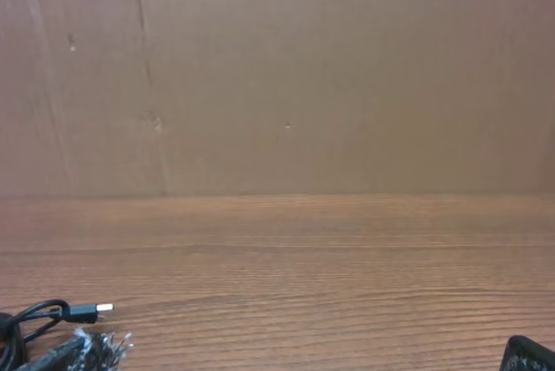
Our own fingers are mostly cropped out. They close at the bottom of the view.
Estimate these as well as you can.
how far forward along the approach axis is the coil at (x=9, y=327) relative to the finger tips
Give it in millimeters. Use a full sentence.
In the gripper's forward direction, the gap from the tips to the coil at (x=9, y=327) measures 187 millimeters.
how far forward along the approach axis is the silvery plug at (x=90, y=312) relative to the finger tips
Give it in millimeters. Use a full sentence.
In the gripper's forward direction, the gap from the tips to the silvery plug at (x=90, y=312) measures 205 millimeters.
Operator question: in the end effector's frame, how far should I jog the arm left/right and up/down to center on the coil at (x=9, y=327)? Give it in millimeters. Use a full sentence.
The alignment correction needed for the coil at (x=9, y=327) in the gripper's frame is 259 millimeters to the left and 159 millimeters down.
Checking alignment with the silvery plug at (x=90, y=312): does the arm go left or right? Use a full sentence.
In the photo, the silvery plug at (x=90, y=312) is found to the left of the gripper.
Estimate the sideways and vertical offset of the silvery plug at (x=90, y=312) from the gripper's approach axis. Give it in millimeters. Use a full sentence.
In the end effector's frame, pointing the fingers straight at the silvery plug at (x=90, y=312) calls for a shift of 197 millimeters to the left and 155 millimeters down.
